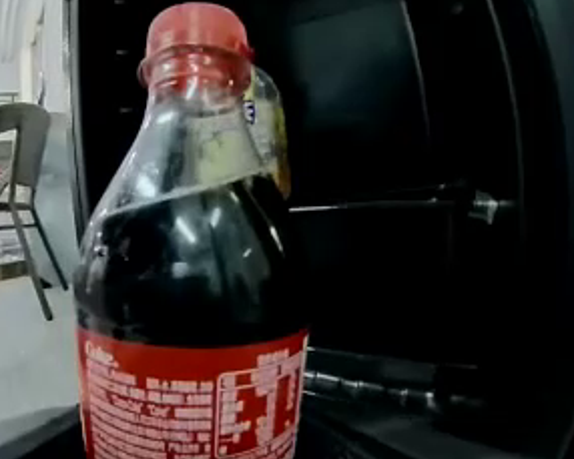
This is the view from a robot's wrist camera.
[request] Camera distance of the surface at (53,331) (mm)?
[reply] 602 mm.
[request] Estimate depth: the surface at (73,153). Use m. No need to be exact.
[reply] 0.25 m.
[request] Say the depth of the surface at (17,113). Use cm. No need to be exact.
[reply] 65 cm.
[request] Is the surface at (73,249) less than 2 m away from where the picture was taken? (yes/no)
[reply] Yes.
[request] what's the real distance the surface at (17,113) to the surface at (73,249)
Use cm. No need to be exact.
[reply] 75 cm.
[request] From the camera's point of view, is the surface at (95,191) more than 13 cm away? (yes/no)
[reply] Yes.
